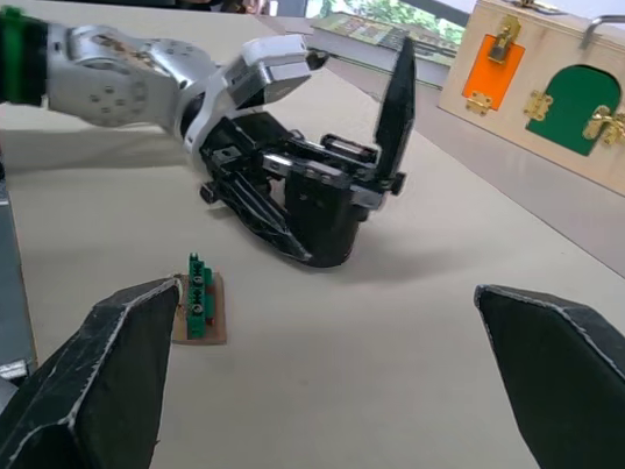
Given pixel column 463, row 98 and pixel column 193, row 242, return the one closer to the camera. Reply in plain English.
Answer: Pixel column 193, row 242 sits closer.
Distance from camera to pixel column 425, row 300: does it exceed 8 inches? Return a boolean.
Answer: True
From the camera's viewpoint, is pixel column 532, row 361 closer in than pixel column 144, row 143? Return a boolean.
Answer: True
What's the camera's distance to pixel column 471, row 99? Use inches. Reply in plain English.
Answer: Estimated at 21.8 inches.
